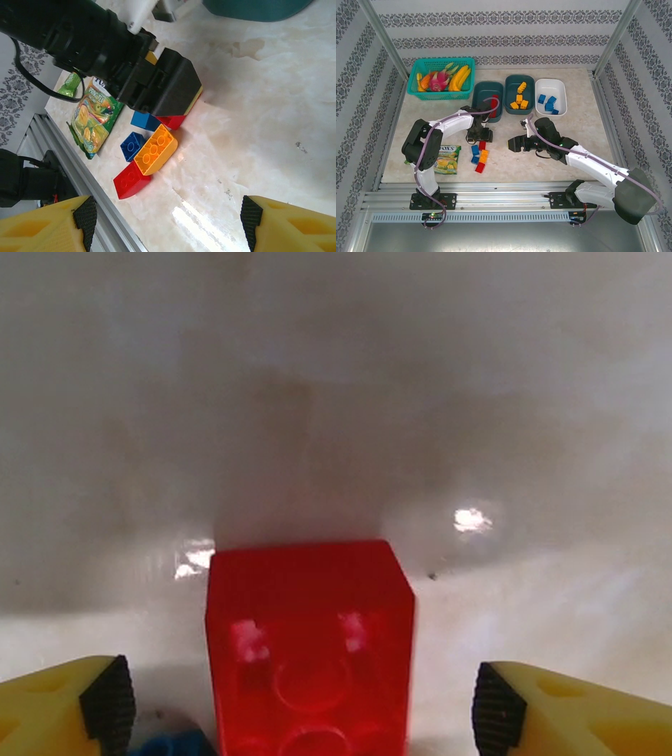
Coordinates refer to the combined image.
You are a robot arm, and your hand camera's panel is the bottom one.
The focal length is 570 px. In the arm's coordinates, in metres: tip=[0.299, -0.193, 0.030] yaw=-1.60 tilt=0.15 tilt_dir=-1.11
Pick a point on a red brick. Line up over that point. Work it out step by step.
Red brick: pixel (309, 619)
Spot straight below the gripper: (303, 687)
Offset right in the image ~ 0.001 m
Offset up in the image ~ 0.017 m
Image right, in the arm's axes = (cos(yaw), sin(yaw)) = (cos(-1.60), sin(-1.60)) = (-0.029, -1.000)
Image up, in the arm's axes = (-sin(yaw), cos(yaw)) = (1.000, -0.029)
Move = offset right * image right + offset up * image up = 0.001 * (-0.029, -1.000) + 0.017 * (1.000, -0.029) = (0.017, -0.001) m
Goal = tip + move = (0.299, -0.193) + (0.017, -0.001) = (0.316, -0.194) m
Length of the move = sqrt(0.017**2 + (-0.001)**2) = 0.017 m
Already lined up (within 0.02 m)? 0.017 < 0.02, so yes
